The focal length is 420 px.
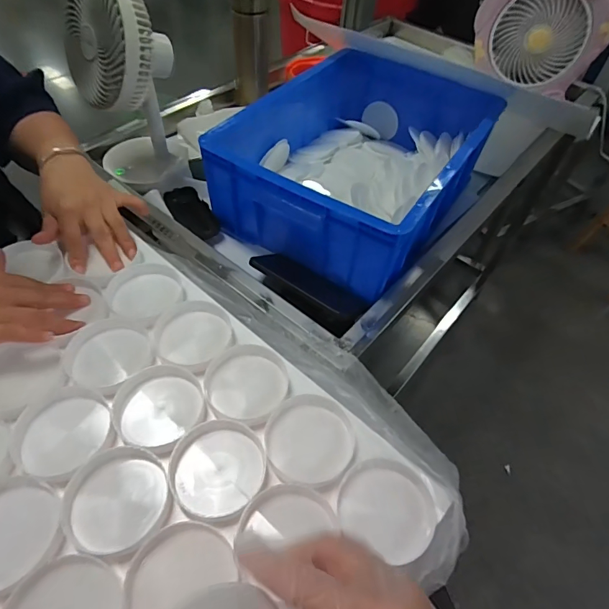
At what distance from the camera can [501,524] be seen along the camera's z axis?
1144mm

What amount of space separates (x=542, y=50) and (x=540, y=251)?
105.1cm

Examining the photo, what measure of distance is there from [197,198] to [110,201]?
18.3cm

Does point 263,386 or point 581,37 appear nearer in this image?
point 263,386

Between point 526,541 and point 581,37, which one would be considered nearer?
point 581,37

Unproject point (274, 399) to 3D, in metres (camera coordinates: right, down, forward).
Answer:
(-0.028, 0.091, 0.404)

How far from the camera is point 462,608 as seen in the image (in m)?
1.037

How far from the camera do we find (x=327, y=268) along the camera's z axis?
0.586m

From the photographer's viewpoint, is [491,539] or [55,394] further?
[491,539]

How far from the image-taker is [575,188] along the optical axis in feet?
6.415

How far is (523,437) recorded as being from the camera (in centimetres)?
125.2

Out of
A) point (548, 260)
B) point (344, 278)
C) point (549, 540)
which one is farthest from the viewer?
point (548, 260)

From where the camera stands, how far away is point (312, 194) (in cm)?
50.5

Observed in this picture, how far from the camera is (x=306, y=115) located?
0.757 m

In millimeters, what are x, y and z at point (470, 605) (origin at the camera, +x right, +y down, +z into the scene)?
(408, 739, 1041)

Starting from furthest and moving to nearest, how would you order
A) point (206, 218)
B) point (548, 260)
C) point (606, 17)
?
point (548, 260) → point (606, 17) → point (206, 218)

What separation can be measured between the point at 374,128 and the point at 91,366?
26.25 inches

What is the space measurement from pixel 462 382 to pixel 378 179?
893mm

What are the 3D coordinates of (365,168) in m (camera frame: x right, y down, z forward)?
(0.103, -0.228, 0.710)

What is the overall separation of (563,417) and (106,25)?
144.9 centimetres

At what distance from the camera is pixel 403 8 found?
1.782 m

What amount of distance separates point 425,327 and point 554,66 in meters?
0.843

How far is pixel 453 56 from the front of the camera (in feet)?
3.539
